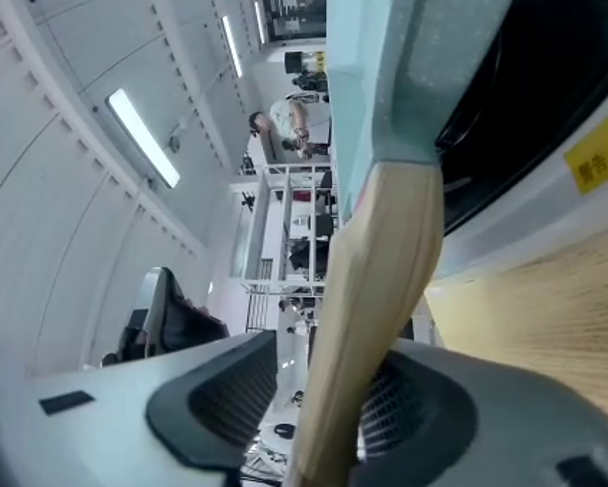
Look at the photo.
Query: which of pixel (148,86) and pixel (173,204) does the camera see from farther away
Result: Pixel (173,204).
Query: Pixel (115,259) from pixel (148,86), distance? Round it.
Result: 7 feet.
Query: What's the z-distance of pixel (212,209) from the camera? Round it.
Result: 13 feet.
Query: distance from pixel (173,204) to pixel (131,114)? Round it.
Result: 5 feet.
